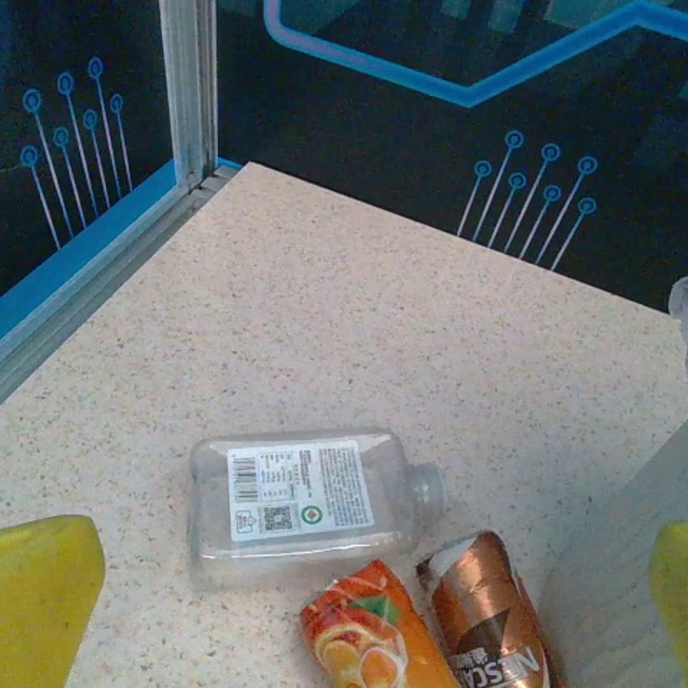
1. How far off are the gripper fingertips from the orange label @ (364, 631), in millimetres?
227 millimetres
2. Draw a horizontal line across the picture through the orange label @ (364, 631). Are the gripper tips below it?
no
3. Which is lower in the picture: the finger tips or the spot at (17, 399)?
the finger tips
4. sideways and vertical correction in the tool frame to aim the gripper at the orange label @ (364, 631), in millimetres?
left: 5 millimetres, down: 192 millimetres
